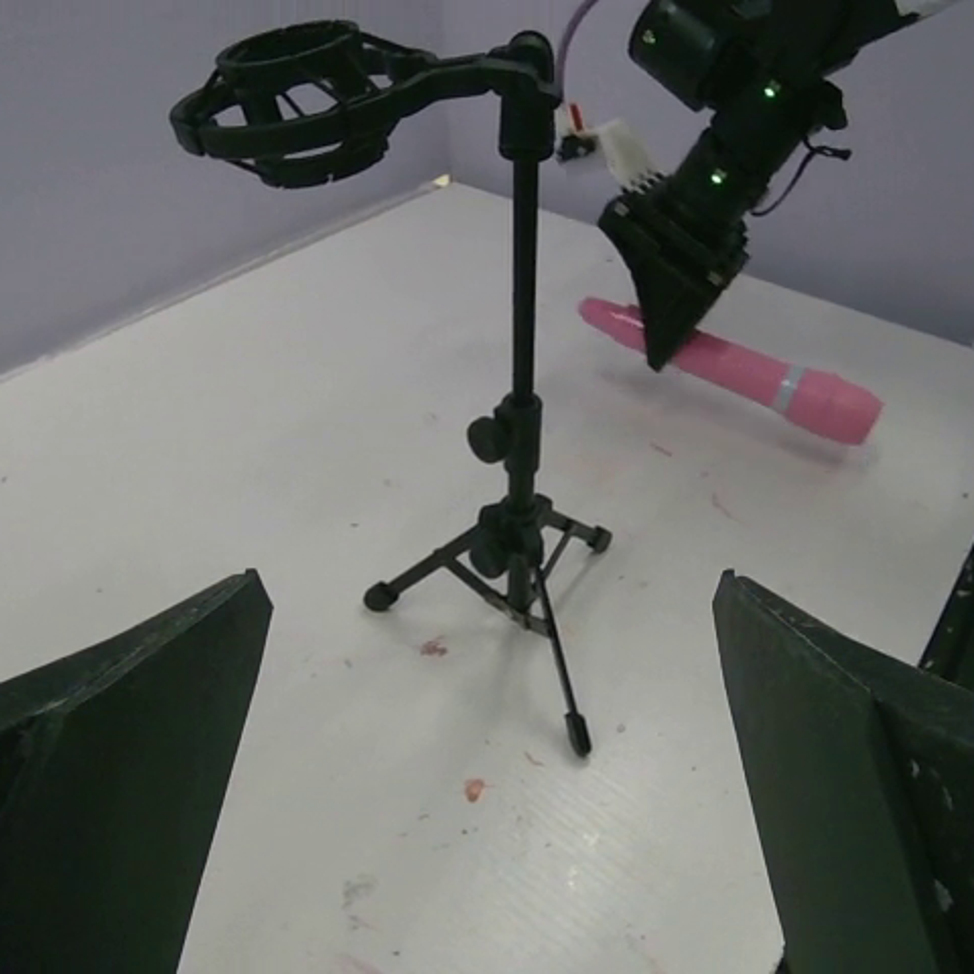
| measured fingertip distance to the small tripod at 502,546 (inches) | 10.6 |
